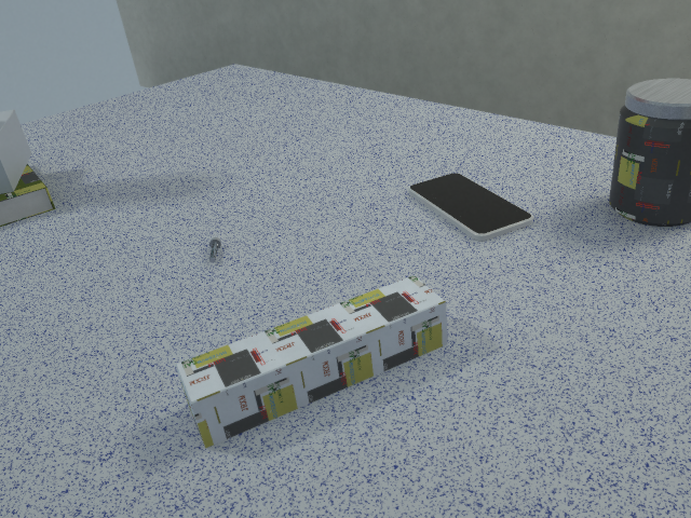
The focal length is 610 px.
1. i need the depth for the box near (311, 357)
[mm] A rough figure will do. Just the number.
402
2. Let me know the depth of the jar near (667, 150). [mm] A rough figure will do. Just the number.
525
3. How far into the scene is the phone near (471, 206), counting from the camera? [mm] A rough figure will do. Just the number.
627
4. I wonder if the spot at (46, 191) is further away from the camera than the spot at (658, 128). Write 1 for yes and 0 for no.
1
5. Is the spot at (287, 390) more in the foreground than the spot at (570, 17)? Write 1 for yes and 0 for no.
1
6. Estimate depth: the spot at (326, 281). [mm] A rough figure will do. Just the number.
551
7. Depth reading at the spot at (622, 80)? [mm] A rough figure will do. Just the number.
2386
